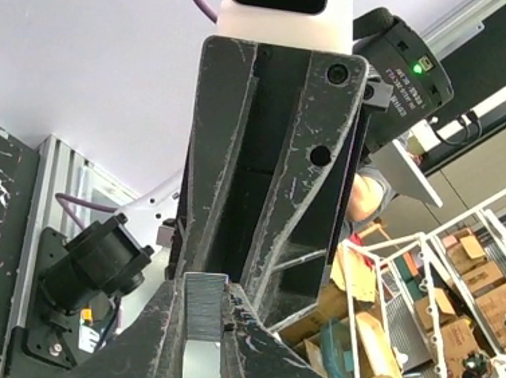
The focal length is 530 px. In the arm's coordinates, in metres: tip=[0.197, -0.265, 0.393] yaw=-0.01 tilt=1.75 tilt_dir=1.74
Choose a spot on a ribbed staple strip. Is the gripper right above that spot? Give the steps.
Ribbed staple strip: pixel (204, 307)
Where the gripper would land: (199, 292)
Offset right in the picture ≈ 0.004 m
Offset up in the picture ≈ -0.003 m
Picture right, in the arm's axes = (cos(yaw), sin(yaw)) = (cos(-0.01), sin(-0.01)) = (1.000, -0.010)
Picture up, in the arm's axes = (-sin(yaw), cos(yaw)) = (0.010, 1.000)
Move = offset right * picture right + offset up * picture up = 0.004 * (1.000, -0.010) + (-0.003) * (0.010, 1.000) = (0.004, -0.003) m
Goal = tip + move = (0.197, -0.265) + (0.004, -0.003) = (0.201, -0.268) m
Distance to move = sqrt(0.004^2 + (-0.003)^2) = 0.005 m
Lined up (within 0.02 m)? 0.005 < 0.02, so yes
